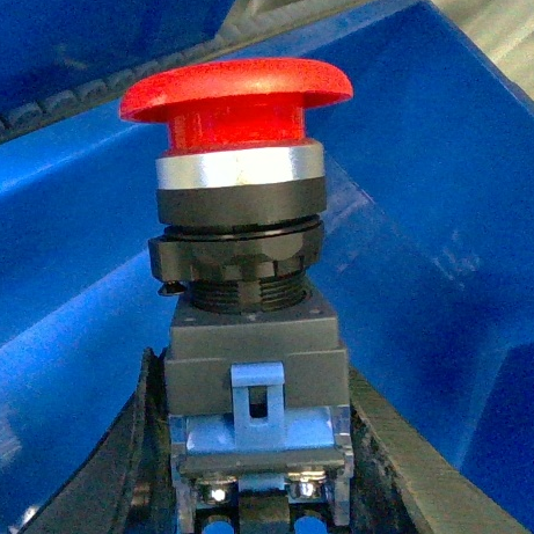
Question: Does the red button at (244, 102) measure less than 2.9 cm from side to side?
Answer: Yes.

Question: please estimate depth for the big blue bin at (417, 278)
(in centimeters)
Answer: Around 47.2 cm.

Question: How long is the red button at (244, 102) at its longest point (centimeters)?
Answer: Around 3.9 cm.

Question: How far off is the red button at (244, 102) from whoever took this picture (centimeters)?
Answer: Around 7.0 cm.

